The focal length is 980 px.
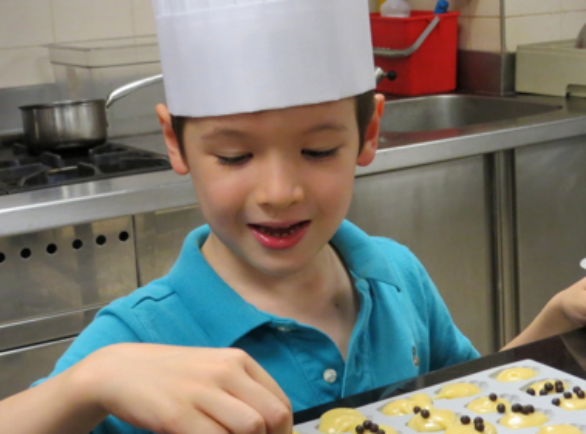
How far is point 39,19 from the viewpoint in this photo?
2.37 m

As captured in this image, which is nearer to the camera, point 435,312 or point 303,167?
point 303,167

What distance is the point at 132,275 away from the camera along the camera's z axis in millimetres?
1751

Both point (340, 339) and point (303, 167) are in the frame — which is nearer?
point (303, 167)

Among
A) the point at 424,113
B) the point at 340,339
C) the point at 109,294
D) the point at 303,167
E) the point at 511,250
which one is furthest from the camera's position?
the point at 424,113

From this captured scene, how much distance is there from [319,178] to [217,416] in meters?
0.27

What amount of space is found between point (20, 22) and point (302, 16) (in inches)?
63.1

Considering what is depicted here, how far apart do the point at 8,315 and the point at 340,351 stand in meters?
0.78

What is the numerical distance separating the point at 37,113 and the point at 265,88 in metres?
1.24

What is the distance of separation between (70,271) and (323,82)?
91 centimetres

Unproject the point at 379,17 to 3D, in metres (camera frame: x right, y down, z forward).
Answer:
(0.24, -0.55, 2.67)

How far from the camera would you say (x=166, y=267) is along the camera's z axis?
1.78 meters

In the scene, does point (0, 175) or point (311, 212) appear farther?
point (0, 175)

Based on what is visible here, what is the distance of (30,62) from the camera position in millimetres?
2372

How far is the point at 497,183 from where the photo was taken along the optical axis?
2126 mm

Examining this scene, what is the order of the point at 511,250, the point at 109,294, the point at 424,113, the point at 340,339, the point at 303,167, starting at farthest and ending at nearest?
the point at 424,113
the point at 511,250
the point at 109,294
the point at 340,339
the point at 303,167

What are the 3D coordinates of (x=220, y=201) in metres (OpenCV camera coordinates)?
(-0.06, -0.01, 0.88)

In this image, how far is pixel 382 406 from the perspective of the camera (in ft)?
2.82

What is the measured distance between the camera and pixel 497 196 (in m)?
2.13

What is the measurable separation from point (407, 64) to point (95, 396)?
6.52 ft

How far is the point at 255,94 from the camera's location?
2.87 feet

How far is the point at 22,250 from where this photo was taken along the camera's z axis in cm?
164

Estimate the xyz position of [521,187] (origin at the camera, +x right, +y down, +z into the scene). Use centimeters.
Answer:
(51, -7, 214)
